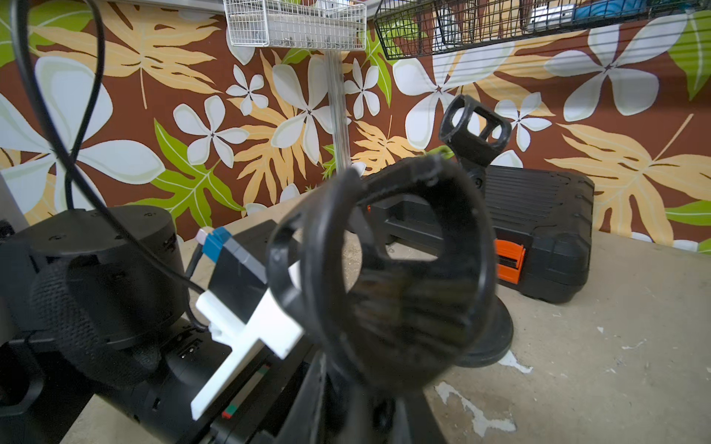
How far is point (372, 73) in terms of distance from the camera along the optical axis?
2.163 ft

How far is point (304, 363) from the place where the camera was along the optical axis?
0.491 ft

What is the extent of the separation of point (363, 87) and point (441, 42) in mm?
240

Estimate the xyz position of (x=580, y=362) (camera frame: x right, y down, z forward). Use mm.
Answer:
(213, 123, 235)

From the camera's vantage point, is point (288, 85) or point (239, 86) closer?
point (239, 86)

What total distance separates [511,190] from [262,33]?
0.489 meters

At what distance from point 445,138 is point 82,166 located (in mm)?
582

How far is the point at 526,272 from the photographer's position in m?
0.287

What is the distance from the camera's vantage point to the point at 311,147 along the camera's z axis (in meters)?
0.754

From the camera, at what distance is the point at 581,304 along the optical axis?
291mm

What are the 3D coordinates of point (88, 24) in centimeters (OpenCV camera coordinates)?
(-41.7, -28.8, 39.0)

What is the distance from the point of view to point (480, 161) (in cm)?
20.6

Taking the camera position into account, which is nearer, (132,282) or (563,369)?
(132,282)

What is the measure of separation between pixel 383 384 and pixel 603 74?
1.816 ft

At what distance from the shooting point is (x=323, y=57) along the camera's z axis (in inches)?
27.76

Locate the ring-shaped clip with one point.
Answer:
[384,265]

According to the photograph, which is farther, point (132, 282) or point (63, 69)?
point (63, 69)

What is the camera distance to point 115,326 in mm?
132
